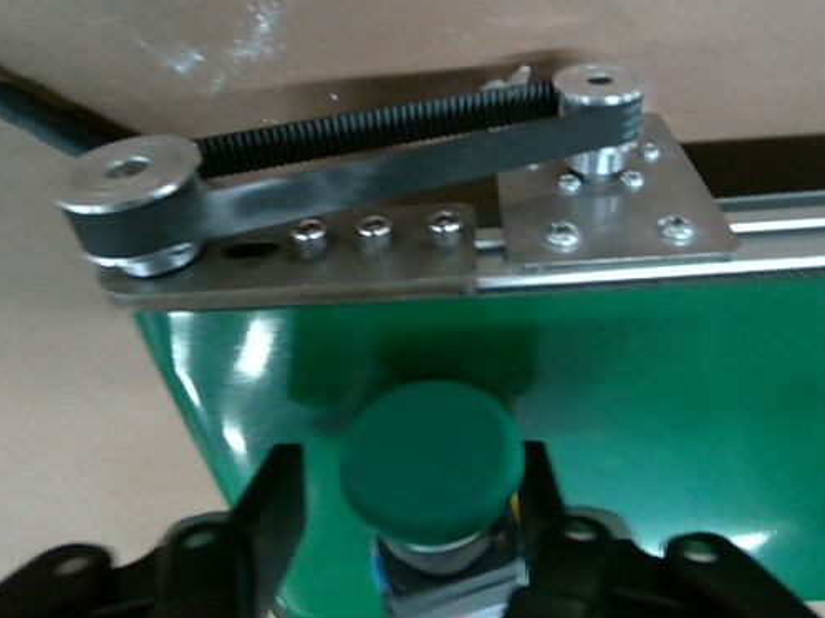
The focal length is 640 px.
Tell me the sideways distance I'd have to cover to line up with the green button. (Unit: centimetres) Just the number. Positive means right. 0.6
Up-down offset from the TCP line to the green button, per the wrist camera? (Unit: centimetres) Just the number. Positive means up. 1.9
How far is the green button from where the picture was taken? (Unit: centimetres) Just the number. 13.4
